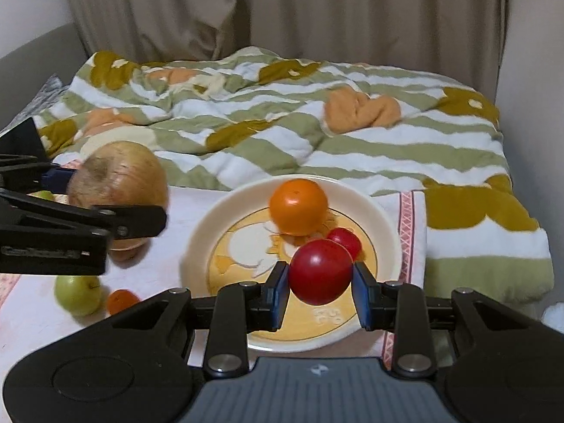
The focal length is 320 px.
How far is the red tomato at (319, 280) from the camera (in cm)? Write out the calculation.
Actual span ≈ 2.9 cm
Opposite edges: (319, 305), (321, 239)
Apparent span = √((321 − 319)² + (305 − 239)²) = 66 px
Depth = focal length × actual span ÷ apparent span = 320 × 2.9 ÷ 66 = 14.1 cm
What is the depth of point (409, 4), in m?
1.111
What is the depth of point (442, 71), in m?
1.299
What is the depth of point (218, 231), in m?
0.323
